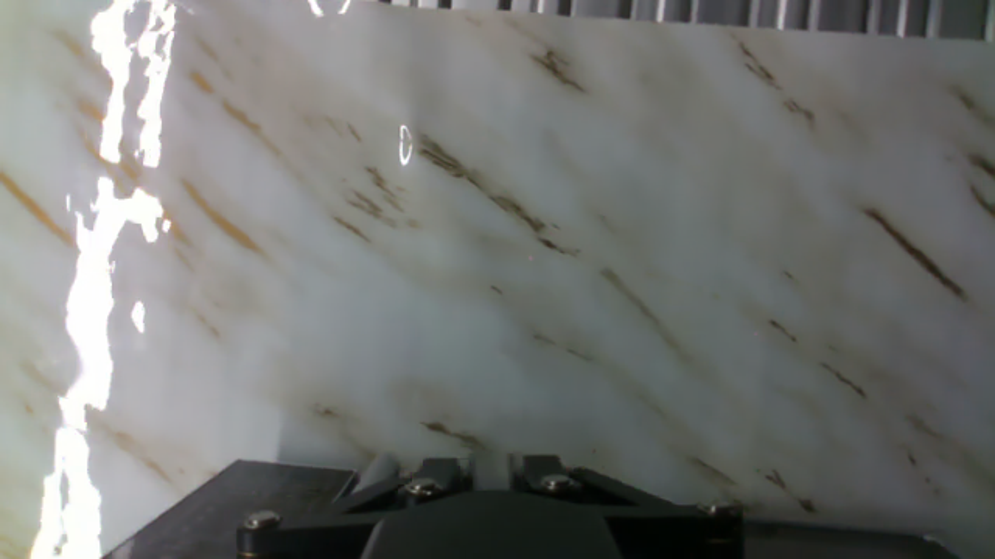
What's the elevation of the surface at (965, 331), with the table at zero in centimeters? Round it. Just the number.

0

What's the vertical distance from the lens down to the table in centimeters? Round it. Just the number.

47

